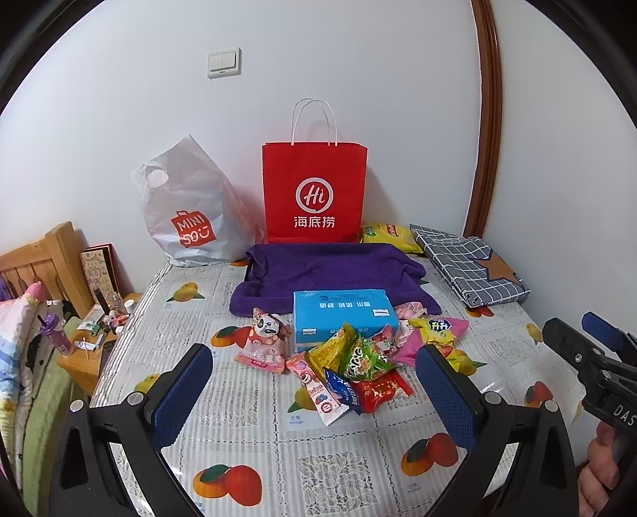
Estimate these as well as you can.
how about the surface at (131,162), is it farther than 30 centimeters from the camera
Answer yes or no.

yes

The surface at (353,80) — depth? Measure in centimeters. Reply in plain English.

The estimated depth of the surface at (353,80) from the camera is 48.1 centimeters.

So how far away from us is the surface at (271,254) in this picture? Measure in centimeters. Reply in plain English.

In camera coordinates, the surface at (271,254) has a depth of 56.8 centimeters.

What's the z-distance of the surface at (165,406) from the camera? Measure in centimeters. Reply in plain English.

From where the picture was taken, the surface at (165,406) is about 6.2 centimeters away.

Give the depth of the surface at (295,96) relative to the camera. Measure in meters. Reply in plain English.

Relative to the camera, the surface at (295,96) sits at a depth of 0.496 meters.

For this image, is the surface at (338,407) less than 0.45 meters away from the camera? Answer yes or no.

yes

